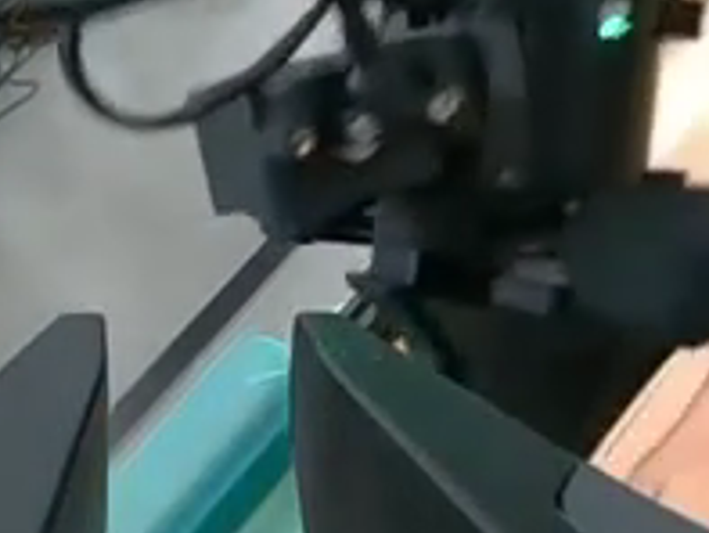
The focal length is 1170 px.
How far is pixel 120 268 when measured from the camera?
2.269 meters

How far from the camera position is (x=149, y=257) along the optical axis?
225.1 cm

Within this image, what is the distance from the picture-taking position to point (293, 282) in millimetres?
2027

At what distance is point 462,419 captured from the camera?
0.086 m

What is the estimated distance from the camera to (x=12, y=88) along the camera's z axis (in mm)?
3009

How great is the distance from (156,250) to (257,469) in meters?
1.796

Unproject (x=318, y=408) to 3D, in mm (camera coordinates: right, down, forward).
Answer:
(-3, 11, 98)

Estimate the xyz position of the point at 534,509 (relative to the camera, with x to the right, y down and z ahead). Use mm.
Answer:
(10, 14, 74)

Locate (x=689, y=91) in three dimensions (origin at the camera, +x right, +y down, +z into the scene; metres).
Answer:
(0.154, -0.084, 0.593)

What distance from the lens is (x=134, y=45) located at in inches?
115.19

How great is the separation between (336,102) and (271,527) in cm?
28.6

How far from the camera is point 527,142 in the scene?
259 mm

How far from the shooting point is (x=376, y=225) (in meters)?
0.281

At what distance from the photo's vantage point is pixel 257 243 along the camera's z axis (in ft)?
7.067
